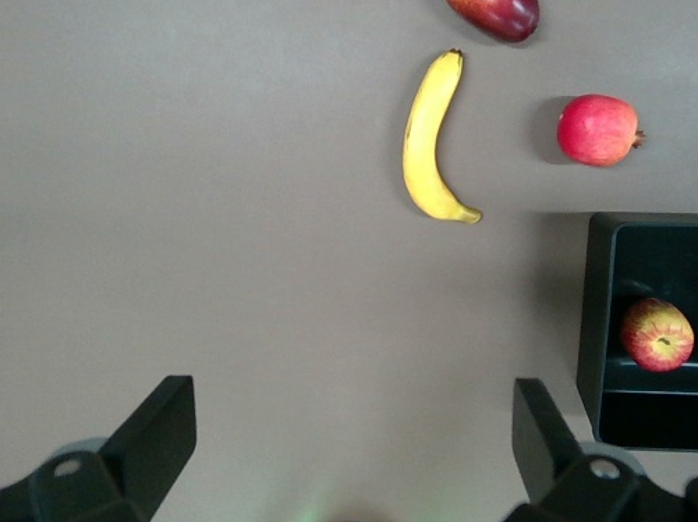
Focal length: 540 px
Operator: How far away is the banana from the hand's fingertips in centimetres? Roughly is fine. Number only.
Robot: 44
